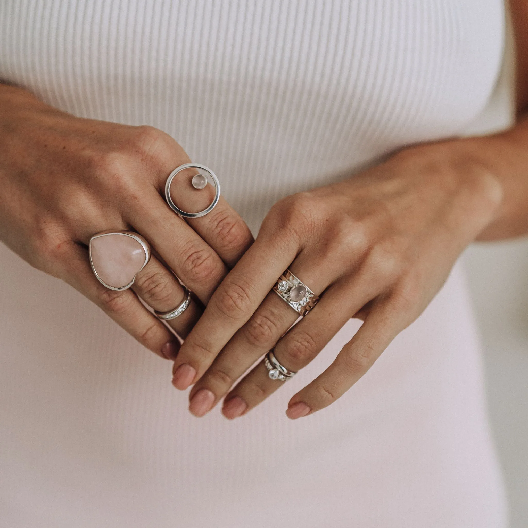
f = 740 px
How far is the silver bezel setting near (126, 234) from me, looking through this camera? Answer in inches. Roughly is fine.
Roughly 12 in
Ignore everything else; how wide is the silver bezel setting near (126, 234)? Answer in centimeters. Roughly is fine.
Roughly 2 cm
